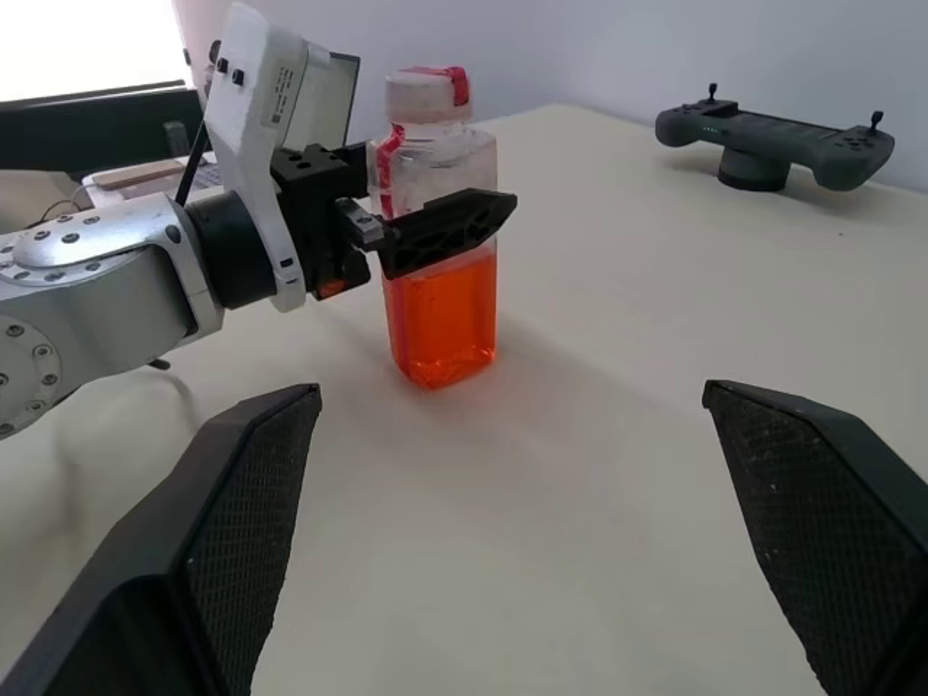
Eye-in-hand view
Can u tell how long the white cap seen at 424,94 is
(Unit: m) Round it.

0.04m

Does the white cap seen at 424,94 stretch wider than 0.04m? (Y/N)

N

